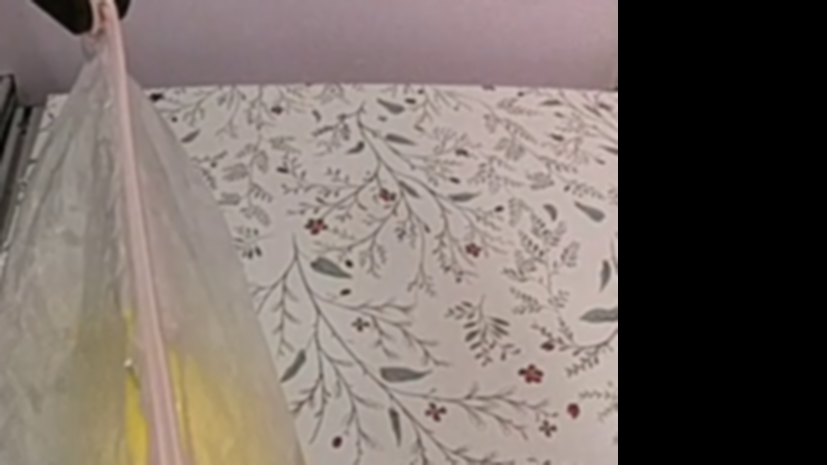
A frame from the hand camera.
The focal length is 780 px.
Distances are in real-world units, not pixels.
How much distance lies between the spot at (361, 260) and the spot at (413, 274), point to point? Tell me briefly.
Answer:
Estimated: 4.1 cm.
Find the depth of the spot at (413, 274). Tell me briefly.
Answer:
Around 58.3 cm.
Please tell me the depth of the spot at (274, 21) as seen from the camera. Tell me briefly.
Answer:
Close to 80.7 cm.
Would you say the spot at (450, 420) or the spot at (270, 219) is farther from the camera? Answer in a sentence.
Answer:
I think the spot at (270, 219).
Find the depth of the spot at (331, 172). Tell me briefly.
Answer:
Maybe 67.8 cm.
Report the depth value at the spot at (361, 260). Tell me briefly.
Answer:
59.1 cm, roughly.
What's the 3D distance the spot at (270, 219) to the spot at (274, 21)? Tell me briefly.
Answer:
Close to 28.2 cm.
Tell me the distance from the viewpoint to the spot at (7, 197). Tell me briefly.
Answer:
63.2 cm, roughly.
